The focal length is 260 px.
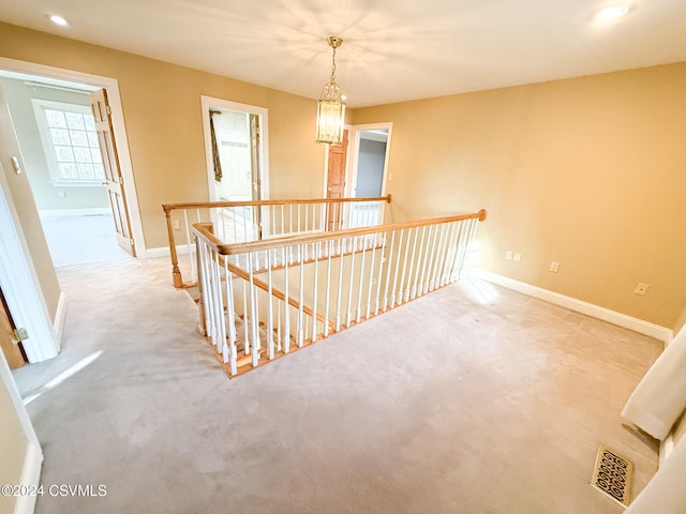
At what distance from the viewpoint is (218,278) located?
1.65 metres

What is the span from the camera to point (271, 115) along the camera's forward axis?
4.18 meters

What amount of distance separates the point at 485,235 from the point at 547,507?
3.05 meters

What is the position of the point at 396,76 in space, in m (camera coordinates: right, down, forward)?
(0.64, -2.18, 3.19)

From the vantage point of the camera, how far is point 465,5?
173 cm

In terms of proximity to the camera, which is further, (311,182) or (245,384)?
(311,182)

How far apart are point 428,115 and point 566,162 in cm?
198

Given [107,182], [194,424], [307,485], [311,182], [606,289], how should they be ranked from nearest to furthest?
[307,485] < [194,424] < [606,289] < [107,182] < [311,182]

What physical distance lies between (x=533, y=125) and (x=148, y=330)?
14.7ft

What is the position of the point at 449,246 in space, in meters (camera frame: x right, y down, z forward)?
(1.40, -0.13, 3.47)

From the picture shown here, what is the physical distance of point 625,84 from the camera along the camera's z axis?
2498 millimetres

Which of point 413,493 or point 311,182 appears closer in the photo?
point 413,493

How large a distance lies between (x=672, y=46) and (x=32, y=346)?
508cm

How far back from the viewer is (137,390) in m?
1.60

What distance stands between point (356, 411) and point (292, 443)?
401mm

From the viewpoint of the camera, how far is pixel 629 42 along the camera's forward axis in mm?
2012

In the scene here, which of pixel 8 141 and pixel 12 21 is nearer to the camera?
pixel 8 141

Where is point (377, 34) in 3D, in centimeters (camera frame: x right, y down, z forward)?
(29, -185, 220)

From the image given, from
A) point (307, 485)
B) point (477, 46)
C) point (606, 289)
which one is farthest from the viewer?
point (606, 289)

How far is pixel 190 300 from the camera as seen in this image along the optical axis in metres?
2.62

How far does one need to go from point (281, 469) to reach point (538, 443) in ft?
4.54

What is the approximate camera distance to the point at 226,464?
1.25 m

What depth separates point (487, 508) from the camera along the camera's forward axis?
45.4 inches
